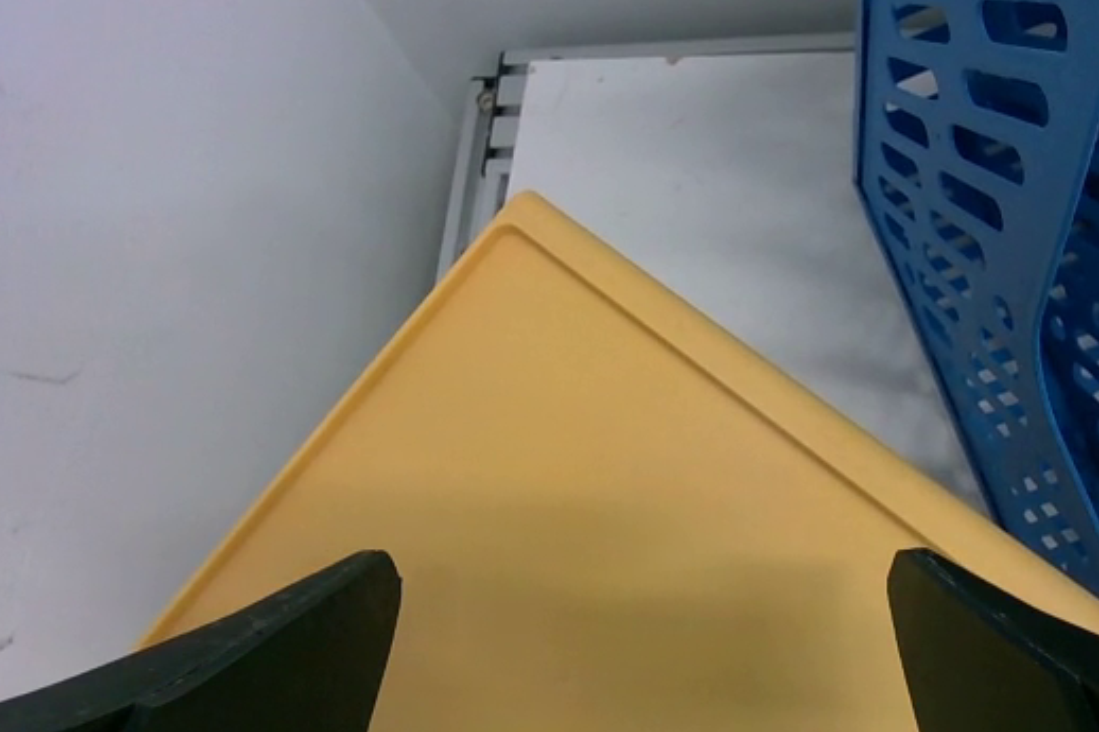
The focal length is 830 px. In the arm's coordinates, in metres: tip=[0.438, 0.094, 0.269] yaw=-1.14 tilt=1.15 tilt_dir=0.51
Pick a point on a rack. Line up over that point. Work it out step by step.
Rack: at (1091, 274)
Where the gripper would land: (684, 595)
Offset right in the picture ≈ 0.134 m
Offset up in the picture ≈ 0.126 m
Picture right, in the arm's axes = (cos(yaw), sin(yaw)) = (cos(-1.14), sin(-1.14)) = (0.418, -0.909)
Picture up, in the arm's axes = (-sin(yaw), cos(yaw)) = (0.909, 0.418)
Move = offset right * picture right + offset up * picture up = 0.134 * (0.418, -0.909) + 0.126 * (0.909, 0.418) = (0.171, -0.069) m
Goal = tip + move = (0.438, 0.094) + (0.171, -0.069) = (0.609, 0.025) m
Length of the move = sqrt(0.171^2 + (-0.069)^2) = 0.184 m
Lined up to begin with (within 0.02 m)? 0.184 >= 0.02, so no
